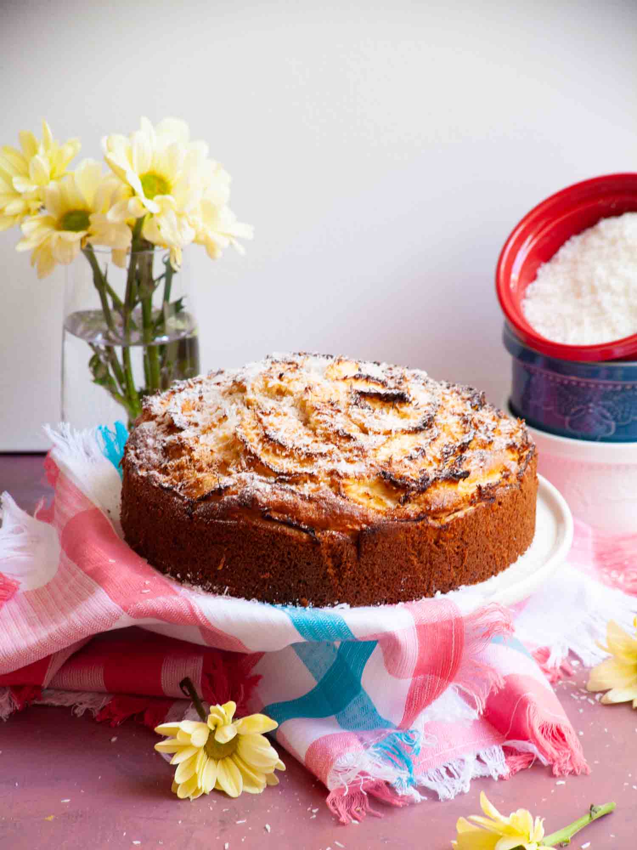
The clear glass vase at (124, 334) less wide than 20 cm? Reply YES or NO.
YES
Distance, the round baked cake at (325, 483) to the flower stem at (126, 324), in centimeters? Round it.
24 cm
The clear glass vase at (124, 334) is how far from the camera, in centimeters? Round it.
90 cm
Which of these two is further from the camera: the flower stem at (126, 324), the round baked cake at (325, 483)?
the flower stem
